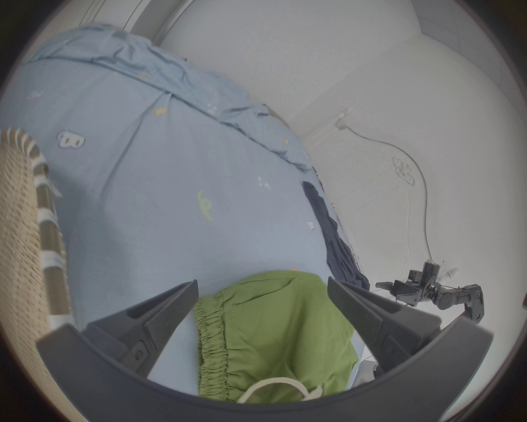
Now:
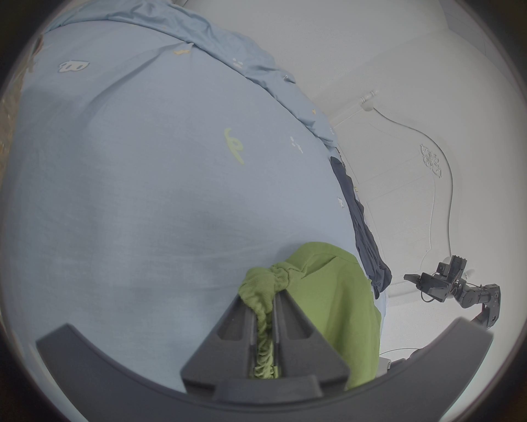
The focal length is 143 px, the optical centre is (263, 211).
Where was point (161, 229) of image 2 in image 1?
[164, 275]
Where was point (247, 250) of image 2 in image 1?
[216, 281]
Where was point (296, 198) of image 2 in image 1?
[258, 236]
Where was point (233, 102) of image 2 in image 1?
[206, 160]
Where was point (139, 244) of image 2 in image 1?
[154, 284]
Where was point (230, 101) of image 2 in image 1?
[203, 160]
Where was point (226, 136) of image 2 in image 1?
[199, 199]
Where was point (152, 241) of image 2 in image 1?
[160, 282]
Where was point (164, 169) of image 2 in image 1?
[161, 237]
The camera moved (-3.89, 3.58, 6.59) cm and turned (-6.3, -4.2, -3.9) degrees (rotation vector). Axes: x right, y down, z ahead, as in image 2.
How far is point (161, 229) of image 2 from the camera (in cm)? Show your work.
In image 1: (164, 275)
Lens distortion: too large to triangulate
Depth by eye ≈ 7.2 cm
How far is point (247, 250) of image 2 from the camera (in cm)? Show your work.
In image 1: (216, 281)
Lens distortion: too large to triangulate
Depth by eye ≈ 11.0 cm
